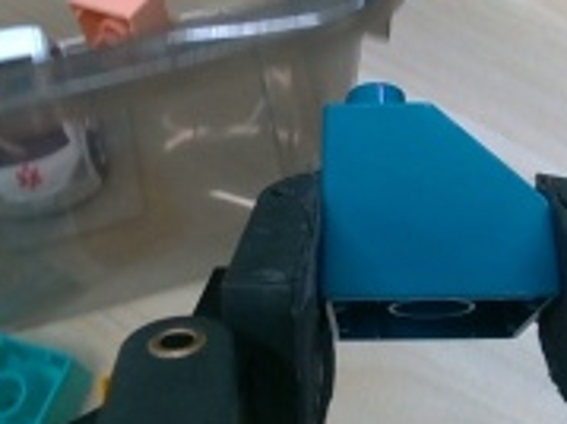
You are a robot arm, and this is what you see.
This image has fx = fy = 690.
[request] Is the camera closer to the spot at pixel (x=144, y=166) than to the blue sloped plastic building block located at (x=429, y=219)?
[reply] no
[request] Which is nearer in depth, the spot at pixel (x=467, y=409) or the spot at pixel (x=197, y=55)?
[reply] the spot at pixel (x=197, y=55)
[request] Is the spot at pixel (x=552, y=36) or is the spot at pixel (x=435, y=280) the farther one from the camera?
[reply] the spot at pixel (x=552, y=36)
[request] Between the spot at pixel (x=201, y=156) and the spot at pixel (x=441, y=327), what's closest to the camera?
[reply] the spot at pixel (x=441, y=327)
